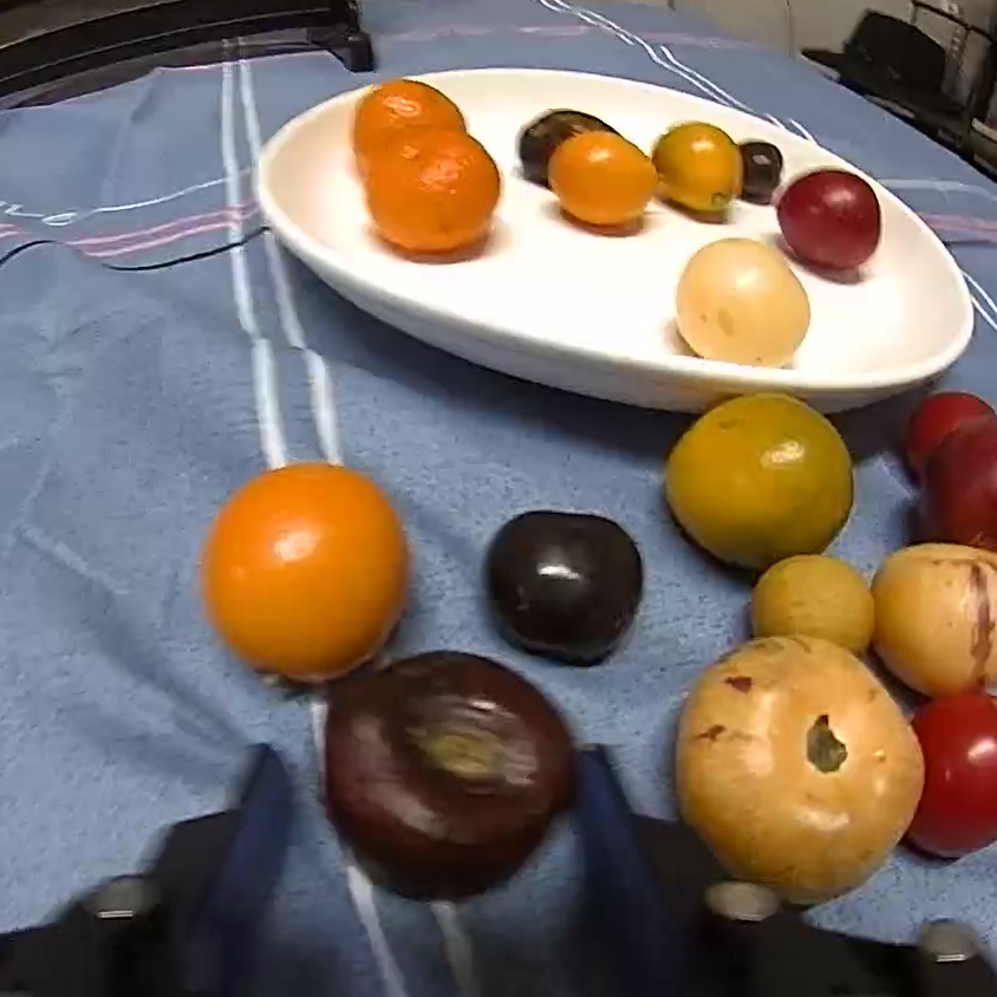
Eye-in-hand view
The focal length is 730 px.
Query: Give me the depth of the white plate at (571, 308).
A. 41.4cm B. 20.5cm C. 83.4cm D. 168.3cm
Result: B. 20.5cm
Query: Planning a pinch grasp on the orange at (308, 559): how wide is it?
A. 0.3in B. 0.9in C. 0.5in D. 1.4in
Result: D. 1.4in
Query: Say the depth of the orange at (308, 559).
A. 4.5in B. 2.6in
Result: A. 4.5in
